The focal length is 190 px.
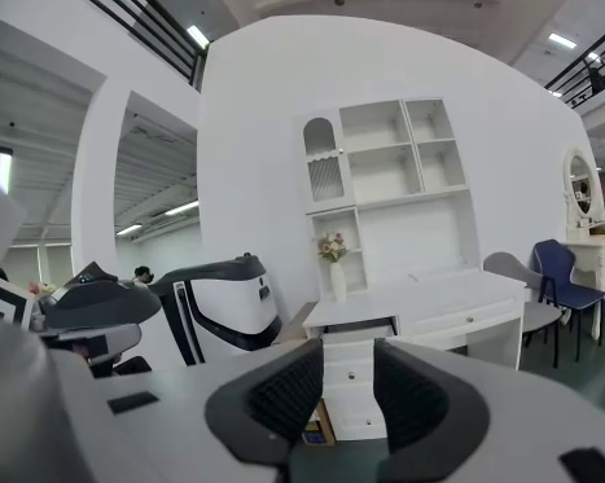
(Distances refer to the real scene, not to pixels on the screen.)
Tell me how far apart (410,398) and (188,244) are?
4.43 meters

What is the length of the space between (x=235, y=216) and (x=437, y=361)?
163.8 centimetres

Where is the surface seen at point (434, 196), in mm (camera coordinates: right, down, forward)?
(805, -293, 1019)

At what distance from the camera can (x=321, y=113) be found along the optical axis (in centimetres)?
110.2

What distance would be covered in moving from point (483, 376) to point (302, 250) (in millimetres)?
1366

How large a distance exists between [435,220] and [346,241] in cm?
65.3

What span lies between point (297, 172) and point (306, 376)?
143.9 cm

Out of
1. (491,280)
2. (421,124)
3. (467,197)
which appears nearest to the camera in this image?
(491,280)

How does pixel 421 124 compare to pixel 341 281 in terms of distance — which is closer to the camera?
pixel 341 281

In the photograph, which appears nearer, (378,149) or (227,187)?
(378,149)

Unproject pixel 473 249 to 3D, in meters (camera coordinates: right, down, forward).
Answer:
(1.042, 0.043, 0.918)

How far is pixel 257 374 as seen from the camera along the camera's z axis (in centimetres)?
7.0

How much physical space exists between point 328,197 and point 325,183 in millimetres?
86

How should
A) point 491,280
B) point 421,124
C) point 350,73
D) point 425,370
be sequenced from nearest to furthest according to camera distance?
point 425,370, point 491,280, point 421,124, point 350,73

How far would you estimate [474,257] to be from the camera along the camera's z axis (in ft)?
2.98

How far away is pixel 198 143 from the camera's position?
67.25 inches

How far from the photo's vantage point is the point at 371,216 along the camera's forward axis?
127.6 cm

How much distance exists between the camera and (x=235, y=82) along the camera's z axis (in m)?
1.61

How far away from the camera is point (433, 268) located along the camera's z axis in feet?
3.70

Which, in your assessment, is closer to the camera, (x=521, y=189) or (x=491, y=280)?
(x=491, y=280)

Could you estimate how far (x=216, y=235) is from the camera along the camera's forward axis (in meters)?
1.63

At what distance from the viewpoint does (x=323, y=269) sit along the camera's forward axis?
1139 millimetres

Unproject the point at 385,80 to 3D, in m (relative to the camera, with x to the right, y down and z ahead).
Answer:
(0.587, -1.293, 1.210)
